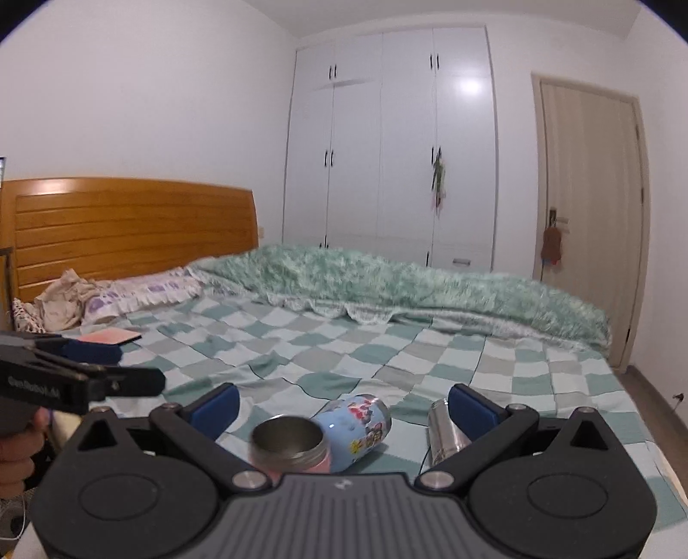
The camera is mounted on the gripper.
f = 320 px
- What is the depth value of the steel cup at (443, 434)?
- 0.41 metres
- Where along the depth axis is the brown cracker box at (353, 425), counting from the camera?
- I'd need a view that shows the brown cracker box, and this one doesn't.
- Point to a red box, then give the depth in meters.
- I'd need a view that shows the red box, and this one doesn't.
- What is the distance between the camera and the blue cartoon-print cup at (355, 424)?
- 0.40 metres
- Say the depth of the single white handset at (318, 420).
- I don't see any single white handset in this image.
- farther from camera: point (462, 80) or point (216, 269)?
- point (462, 80)
